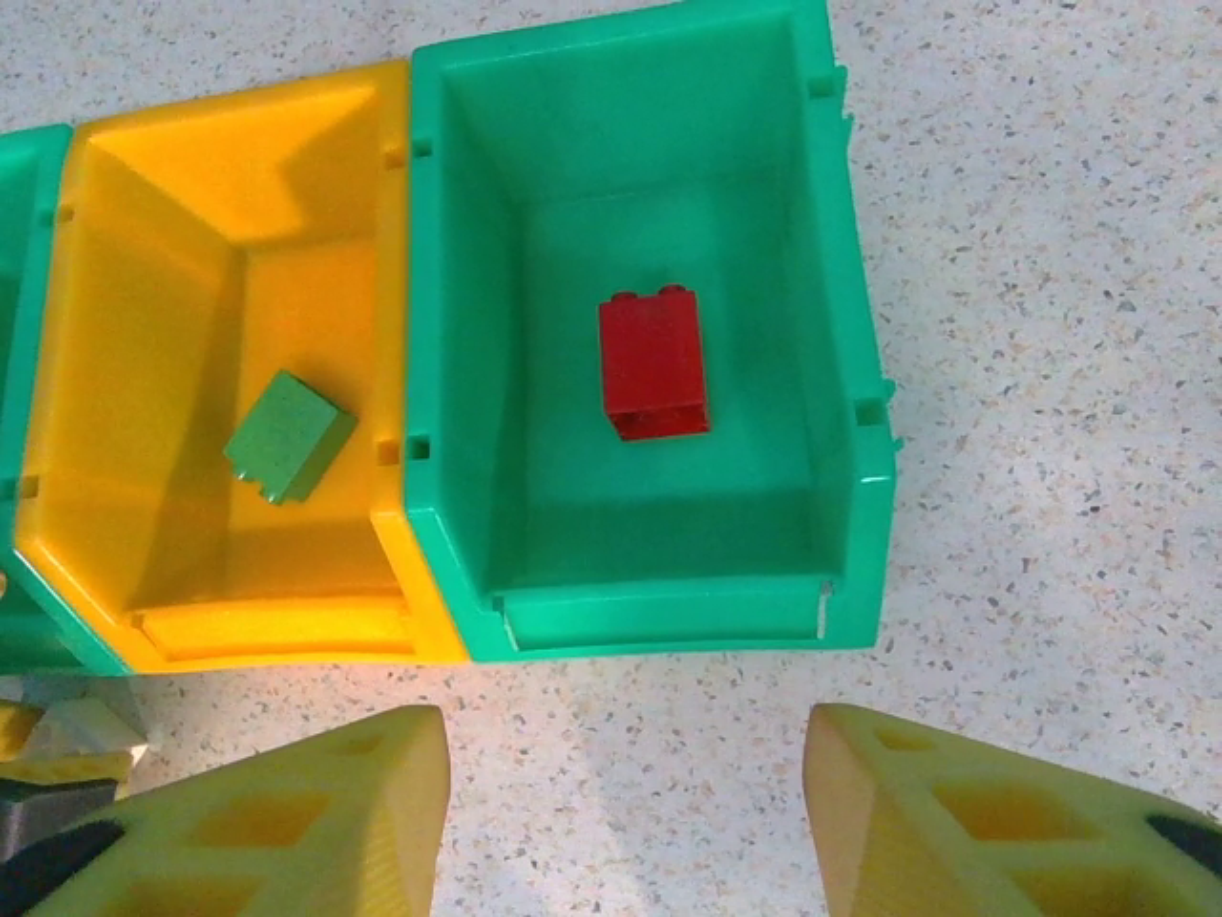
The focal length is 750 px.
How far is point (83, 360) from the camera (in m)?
0.232
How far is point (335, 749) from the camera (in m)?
0.078
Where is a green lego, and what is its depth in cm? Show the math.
Location: (291, 438)
Edges: (258, 483), (319, 393)
Apparent size = sqrt((319 - 258)^2 + (483 - 393)^2) = 109 px
True size: about 4.0 cm
Depth = focal length * true size / apparent size = 750 * 4.0 / 109 = 27.5 cm
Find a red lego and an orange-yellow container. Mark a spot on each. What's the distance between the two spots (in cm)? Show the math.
Red lego: pixel (653, 362), depth: about 23.4 cm
Orange-yellow container: pixel (113, 383), depth: about 24.1 cm
Offset in the image plane: about 17.6 cm
Depth offset = 24.1 - 23.4 = 0.7 cm
Straight-line distance = sqrt(offset in the image plane^2 + depth offset^2) = sqrt(17.6^2 + 0.7^2) = 17.6 cm
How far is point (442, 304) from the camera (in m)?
0.202
